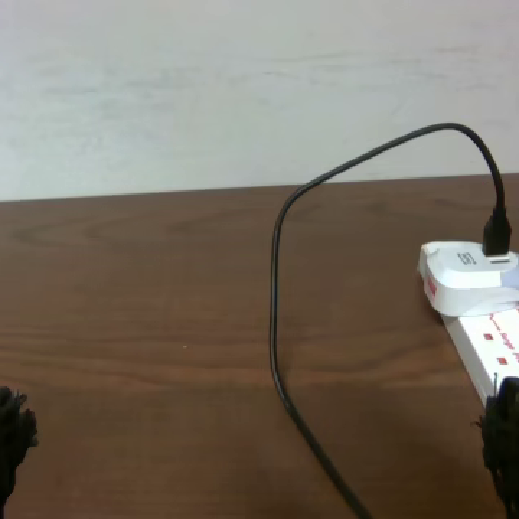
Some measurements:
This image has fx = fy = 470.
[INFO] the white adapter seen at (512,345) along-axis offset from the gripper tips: 7.1 inches
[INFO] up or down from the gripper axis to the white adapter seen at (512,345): down
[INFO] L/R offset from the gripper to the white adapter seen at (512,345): right by 6.7 inches
